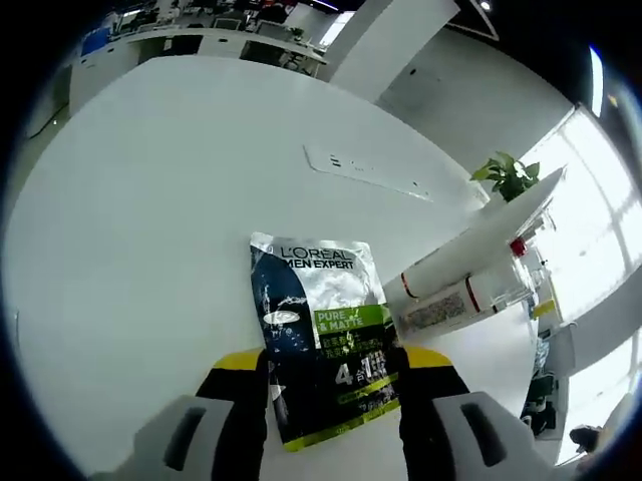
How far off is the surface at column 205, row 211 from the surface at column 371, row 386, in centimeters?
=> 18.9 centimeters.
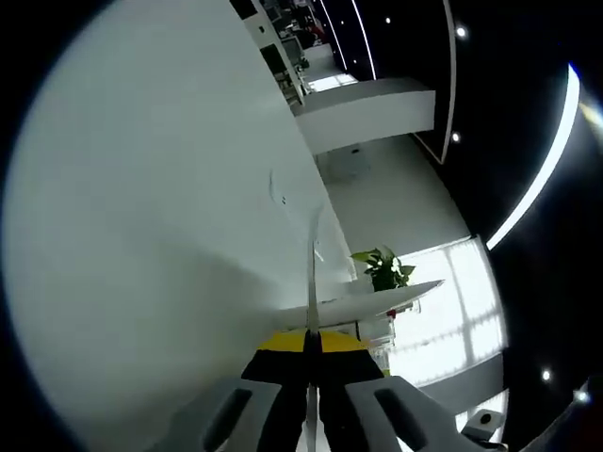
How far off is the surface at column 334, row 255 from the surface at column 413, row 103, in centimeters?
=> 251.4 centimeters.
